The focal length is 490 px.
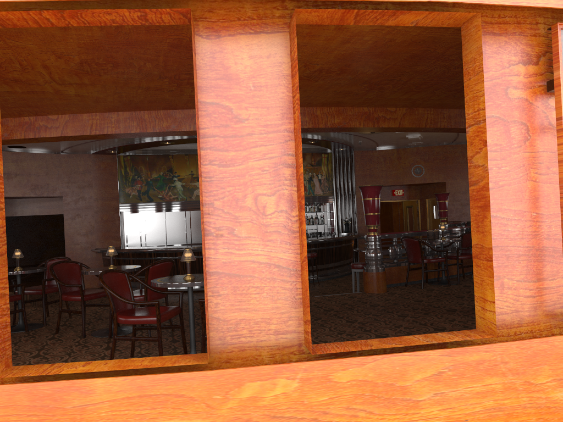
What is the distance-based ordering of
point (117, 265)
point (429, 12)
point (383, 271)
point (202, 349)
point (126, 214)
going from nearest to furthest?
point (429, 12)
point (202, 349)
point (383, 271)
point (117, 265)
point (126, 214)

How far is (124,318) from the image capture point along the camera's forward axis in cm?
397

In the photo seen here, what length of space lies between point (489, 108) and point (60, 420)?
2308 millimetres

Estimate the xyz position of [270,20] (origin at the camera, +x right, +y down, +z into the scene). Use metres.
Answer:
(-0.05, -0.88, 2.17)

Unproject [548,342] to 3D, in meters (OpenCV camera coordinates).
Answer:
(1.18, 0.55, 2.15)

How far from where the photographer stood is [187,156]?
13839mm

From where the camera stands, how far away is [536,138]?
2396 mm

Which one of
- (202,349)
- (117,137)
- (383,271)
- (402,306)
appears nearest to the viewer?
(202,349)

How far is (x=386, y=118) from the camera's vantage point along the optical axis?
490cm

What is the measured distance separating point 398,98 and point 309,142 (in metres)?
8.17

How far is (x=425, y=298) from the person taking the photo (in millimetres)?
6652

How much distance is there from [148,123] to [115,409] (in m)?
3.17

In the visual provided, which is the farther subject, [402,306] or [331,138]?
[331,138]

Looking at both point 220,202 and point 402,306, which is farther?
point 402,306

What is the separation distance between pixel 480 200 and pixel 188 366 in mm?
1506

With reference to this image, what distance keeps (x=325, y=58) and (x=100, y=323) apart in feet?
14.5

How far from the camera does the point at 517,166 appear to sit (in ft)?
7.78

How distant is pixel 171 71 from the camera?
3.40 meters

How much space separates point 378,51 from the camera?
320cm

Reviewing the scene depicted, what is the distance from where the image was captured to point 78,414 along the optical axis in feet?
6.15

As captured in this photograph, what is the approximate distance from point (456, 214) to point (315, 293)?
6558 millimetres

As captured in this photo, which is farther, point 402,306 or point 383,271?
point 383,271

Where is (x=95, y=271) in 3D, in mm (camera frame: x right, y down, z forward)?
(-1974, 574, 5185)
